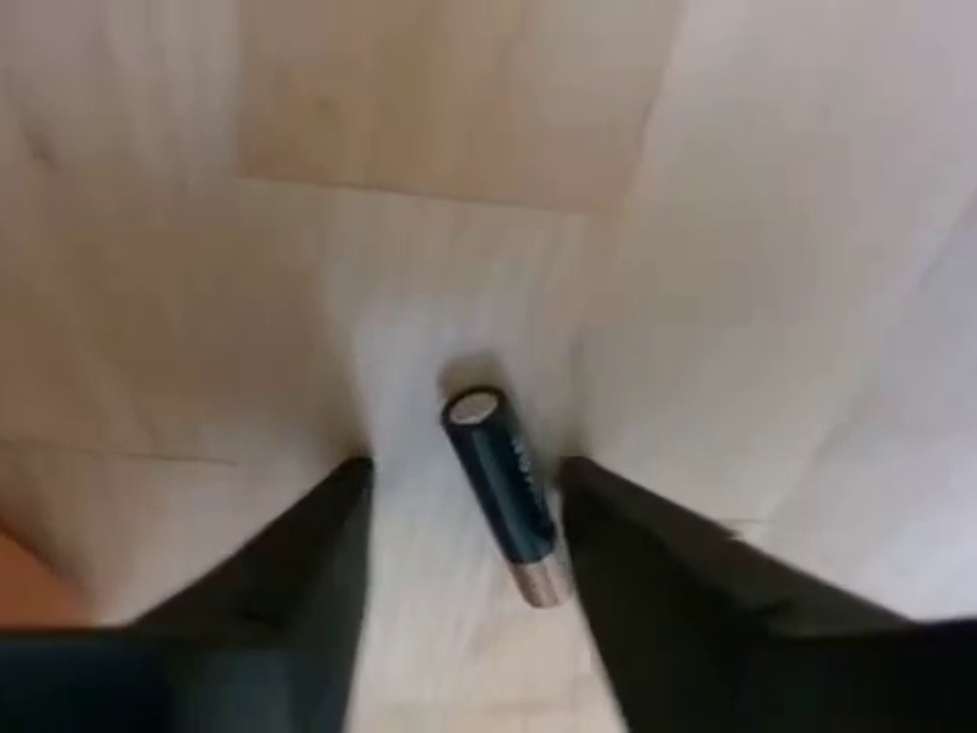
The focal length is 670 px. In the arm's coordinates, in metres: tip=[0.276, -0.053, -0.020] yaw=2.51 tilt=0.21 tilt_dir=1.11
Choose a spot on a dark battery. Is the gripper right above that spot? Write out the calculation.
Dark battery: at (501, 495)
Where the gripper would land: (461, 481)
Error right in the picture ≈ 0.002 m
Error up in the picture ≈ 0.015 m (as if seen from straight overhead; perspective puts the point's pixel below the landing spot)
Picture right, in the arm's axes = (cos(yaw), sin(yaw)) = (cos(2.51), sin(2.51)) = (-0.807, 0.590)
Picture up, in the arm's axes = (-sin(yaw), cos(yaw)) = (-0.590, -0.807)
Move = error right × picture right + error up × picture up = 0.002 × (-0.807, 0.590) + 0.015 × (-0.590, -0.807) = (-0.010, -0.011) m
Goal = tip + move = (0.276, -0.053) + (-0.010, -0.011) = (0.266, -0.064) m
Distance to move = √((-0.010)² + (-0.011)²) = 0.015 m
Lined up (within 0.02 m)? 0.015 < 0.02, so yes
